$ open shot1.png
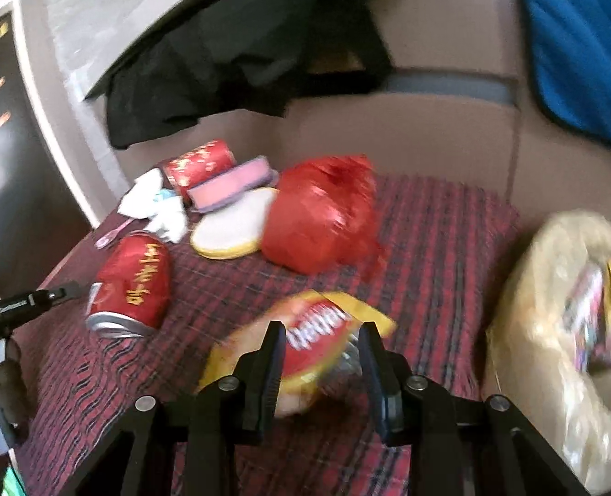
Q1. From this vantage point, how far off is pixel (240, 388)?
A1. Around 76 mm.

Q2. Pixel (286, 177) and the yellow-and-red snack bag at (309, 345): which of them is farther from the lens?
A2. Pixel (286, 177).

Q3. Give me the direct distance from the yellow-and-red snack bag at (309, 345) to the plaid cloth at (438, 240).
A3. Around 141 mm.

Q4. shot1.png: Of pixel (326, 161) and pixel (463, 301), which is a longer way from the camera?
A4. Pixel (326, 161).

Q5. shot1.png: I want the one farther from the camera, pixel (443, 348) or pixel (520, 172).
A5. Pixel (520, 172).

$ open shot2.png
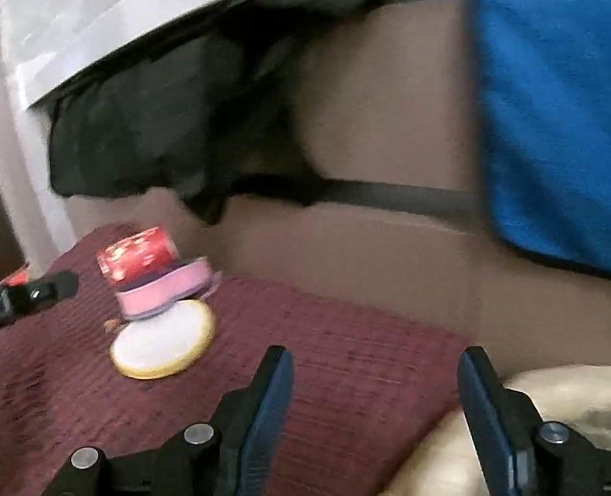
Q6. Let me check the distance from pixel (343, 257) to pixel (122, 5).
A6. Around 356 mm.

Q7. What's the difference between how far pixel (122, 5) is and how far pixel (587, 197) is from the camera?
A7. Around 164 mm.

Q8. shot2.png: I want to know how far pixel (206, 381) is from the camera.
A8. Around 315 mm.

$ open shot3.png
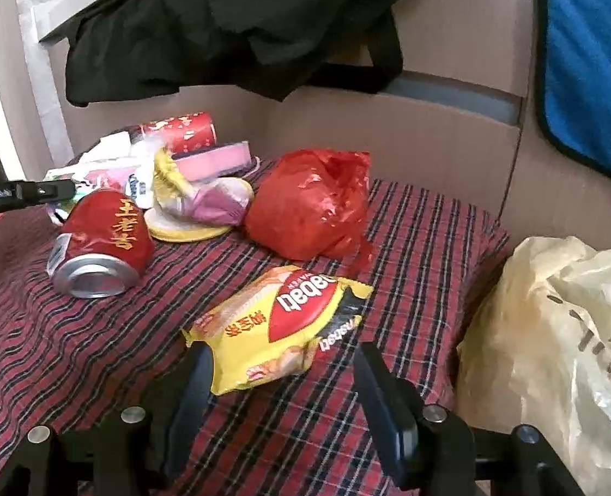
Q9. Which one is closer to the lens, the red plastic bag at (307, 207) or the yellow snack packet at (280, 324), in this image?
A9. The yellow snack packet.

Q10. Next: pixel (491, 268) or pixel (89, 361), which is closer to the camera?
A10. Pixel (89, 361).

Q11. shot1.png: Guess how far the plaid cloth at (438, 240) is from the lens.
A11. Around 209 mm.

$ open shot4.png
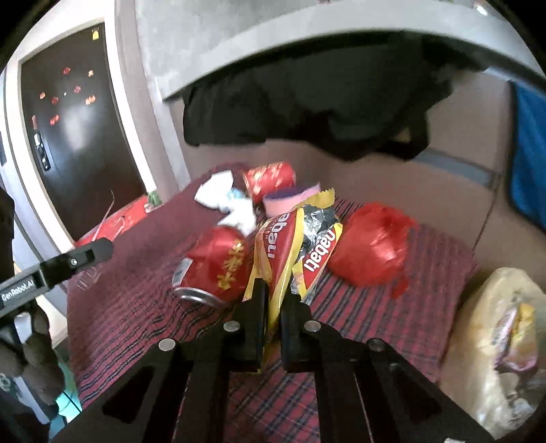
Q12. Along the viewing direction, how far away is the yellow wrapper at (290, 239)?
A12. Around 96 mm.

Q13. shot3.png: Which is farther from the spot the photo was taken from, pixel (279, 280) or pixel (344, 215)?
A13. Pixel (344, 215).

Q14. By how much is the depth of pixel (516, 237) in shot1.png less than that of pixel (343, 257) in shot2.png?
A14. 120 mm.

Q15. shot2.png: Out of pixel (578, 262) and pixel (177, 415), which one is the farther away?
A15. Pixel (177, 415).

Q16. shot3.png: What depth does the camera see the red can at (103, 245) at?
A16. Around 204 mm.

